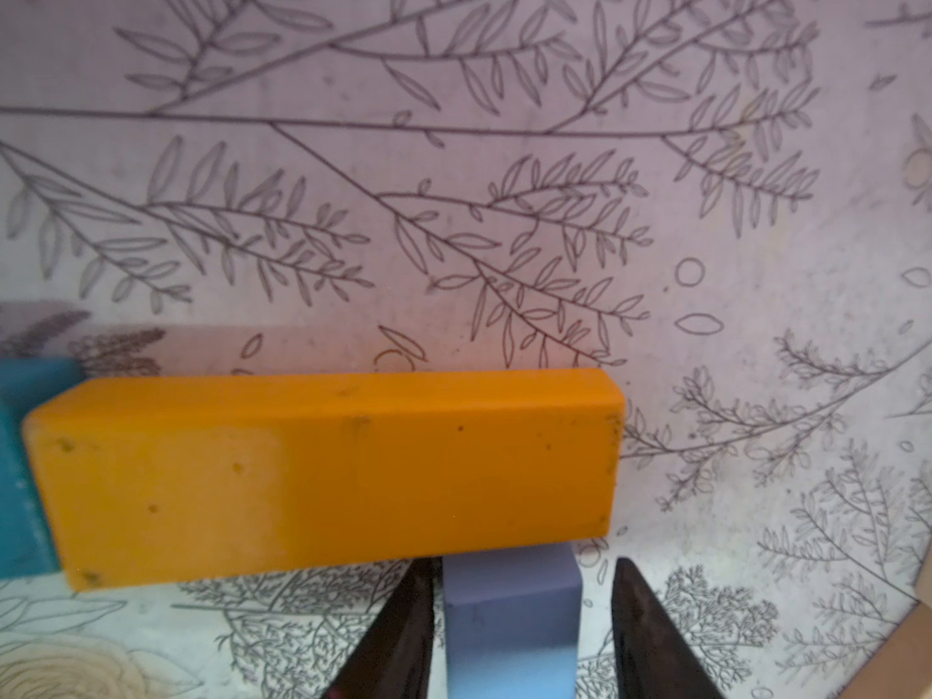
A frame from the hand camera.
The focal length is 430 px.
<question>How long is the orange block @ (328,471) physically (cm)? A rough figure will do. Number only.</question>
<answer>9</answer>
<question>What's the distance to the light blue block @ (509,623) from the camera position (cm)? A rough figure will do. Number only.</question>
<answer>8</answer>
